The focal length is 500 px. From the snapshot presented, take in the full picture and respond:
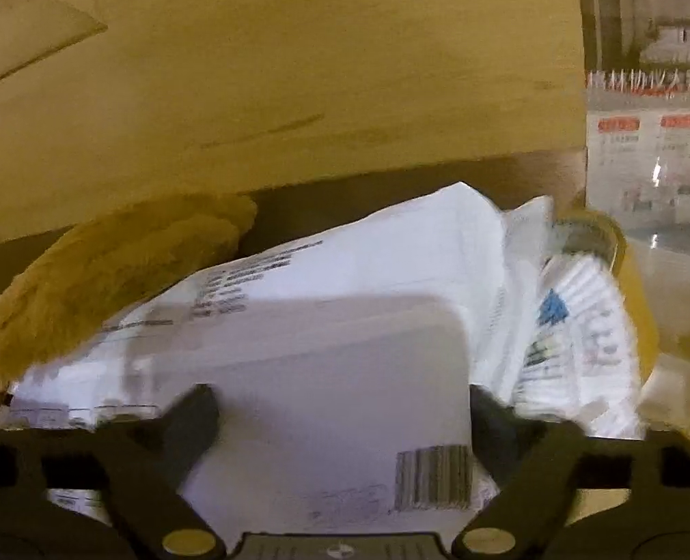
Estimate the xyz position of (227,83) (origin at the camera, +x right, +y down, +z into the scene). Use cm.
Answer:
(-6.1, -10.3, 25.0)

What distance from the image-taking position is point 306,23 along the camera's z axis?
0.228 m

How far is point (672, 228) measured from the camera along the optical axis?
305 mm

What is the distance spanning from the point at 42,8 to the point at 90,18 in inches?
1.39

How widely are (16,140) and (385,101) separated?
238mm

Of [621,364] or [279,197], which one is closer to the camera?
[621,364]

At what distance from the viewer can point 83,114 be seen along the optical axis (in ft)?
0.869

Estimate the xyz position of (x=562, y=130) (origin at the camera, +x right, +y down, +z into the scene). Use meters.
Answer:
(0.116, -0.079, 0.247)

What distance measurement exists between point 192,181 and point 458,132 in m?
0.154

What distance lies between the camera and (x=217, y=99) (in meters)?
0.256

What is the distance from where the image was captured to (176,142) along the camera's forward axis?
273 mm

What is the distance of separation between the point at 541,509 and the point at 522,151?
9.04 inches

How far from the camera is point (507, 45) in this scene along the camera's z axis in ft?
0.734

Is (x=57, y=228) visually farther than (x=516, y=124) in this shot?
Yes

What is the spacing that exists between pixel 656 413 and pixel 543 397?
0.299ft

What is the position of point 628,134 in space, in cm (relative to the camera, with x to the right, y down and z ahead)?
(17.9, -9.1, 27.8)

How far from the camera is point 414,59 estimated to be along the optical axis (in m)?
0.234

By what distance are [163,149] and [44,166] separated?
0.302 ft

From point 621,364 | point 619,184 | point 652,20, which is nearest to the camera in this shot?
point 621,364

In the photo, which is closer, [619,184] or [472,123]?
[472,123]

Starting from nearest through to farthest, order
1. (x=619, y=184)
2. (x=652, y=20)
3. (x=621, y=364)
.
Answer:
(x=621, y=364), (x=652, y=20), (x=619, y=184)

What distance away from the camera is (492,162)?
0.865 ft

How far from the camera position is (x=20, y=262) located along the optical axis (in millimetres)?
339
